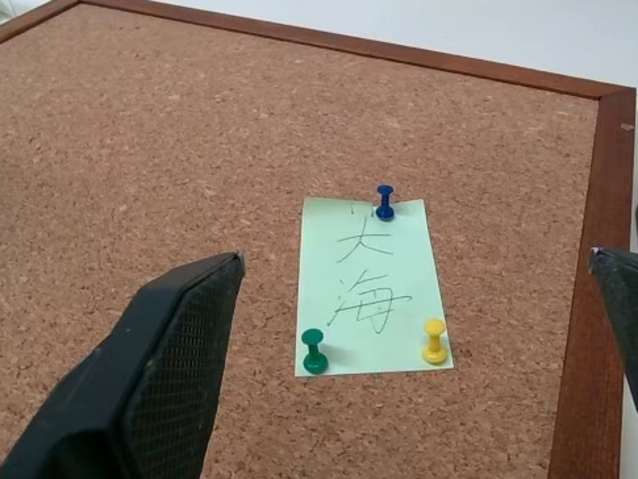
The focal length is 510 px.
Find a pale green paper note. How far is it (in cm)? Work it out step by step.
Location: (366, 288)
Edge pixels: (299, 286), (440, 290)
Size in the image = √((440 − 299)² + (290 − 286)²) = 141 px
Physical size ≈ 5.0 cm
Depth = focal length × physical size ÷ size in the image = 510 × 5.0 ÷ 141 = 18.1 cm
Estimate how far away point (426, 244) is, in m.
0.196
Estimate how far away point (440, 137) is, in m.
0.246
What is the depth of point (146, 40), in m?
0.317
